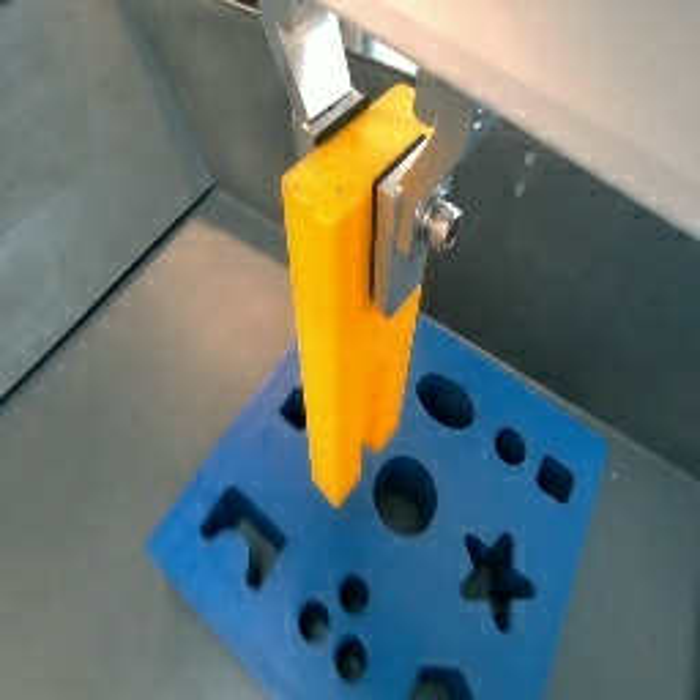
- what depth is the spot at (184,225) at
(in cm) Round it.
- 47 cm.
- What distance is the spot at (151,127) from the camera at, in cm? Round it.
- 45 cm.
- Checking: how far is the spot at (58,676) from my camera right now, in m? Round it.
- 0.27 m.
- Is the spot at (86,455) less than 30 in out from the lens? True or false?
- True.
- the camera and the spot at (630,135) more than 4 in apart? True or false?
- False.
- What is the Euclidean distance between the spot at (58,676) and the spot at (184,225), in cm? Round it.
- 33 cm.
